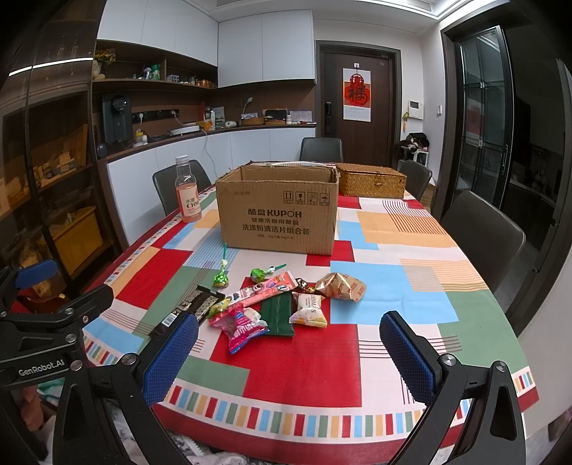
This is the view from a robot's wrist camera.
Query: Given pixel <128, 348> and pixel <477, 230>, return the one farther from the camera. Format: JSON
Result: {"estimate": "pixel <477, 230>"}
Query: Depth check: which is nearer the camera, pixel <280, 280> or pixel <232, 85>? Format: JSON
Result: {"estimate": "pixel <280, 280>"}
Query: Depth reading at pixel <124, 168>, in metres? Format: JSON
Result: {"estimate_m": 0.862}
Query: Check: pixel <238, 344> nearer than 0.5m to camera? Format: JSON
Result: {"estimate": true}
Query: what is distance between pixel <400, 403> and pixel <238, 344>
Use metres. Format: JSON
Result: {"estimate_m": 0.206}
